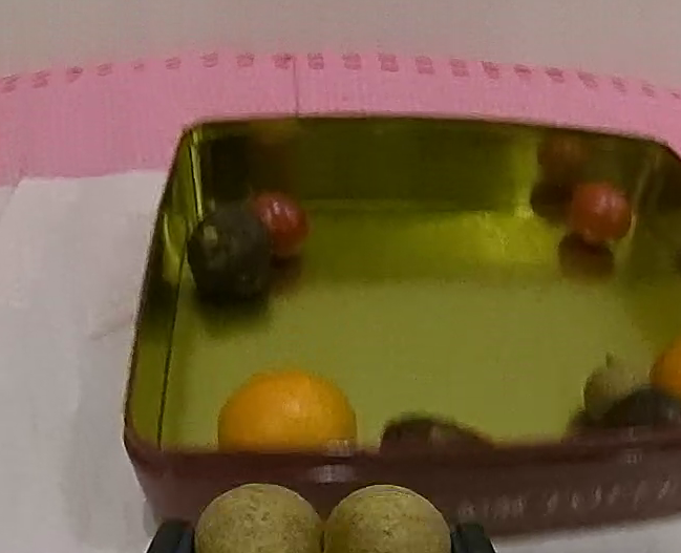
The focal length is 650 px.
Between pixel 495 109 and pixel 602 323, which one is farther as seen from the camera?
pixel 495 109

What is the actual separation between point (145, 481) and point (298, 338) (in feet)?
0.334

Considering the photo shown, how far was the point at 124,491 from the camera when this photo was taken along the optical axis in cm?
18.9

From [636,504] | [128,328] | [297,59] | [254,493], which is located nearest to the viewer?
[254,493]

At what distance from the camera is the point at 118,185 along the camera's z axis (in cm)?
32.4

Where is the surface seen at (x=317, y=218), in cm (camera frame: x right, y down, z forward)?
(-1.1, -2.7, 30.4)

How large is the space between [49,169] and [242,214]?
0.156m

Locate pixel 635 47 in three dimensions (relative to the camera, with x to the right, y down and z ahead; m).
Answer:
(0.232, -0.188, 0.452)

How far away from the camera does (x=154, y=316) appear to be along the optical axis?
0.200 metres

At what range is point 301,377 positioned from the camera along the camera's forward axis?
18.8 centimetres

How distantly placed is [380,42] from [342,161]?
7.88 inches

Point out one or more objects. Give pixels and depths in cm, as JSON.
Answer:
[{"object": "dark red toffee tin", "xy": [632, 488], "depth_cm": 17.1}]

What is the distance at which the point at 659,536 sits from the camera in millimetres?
182

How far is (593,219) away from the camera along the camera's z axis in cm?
28.9

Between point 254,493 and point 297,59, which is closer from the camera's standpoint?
point 254,493

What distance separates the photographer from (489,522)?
0.173 metres

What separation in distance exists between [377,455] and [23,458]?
0.128 metres

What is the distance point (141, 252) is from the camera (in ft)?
0.921
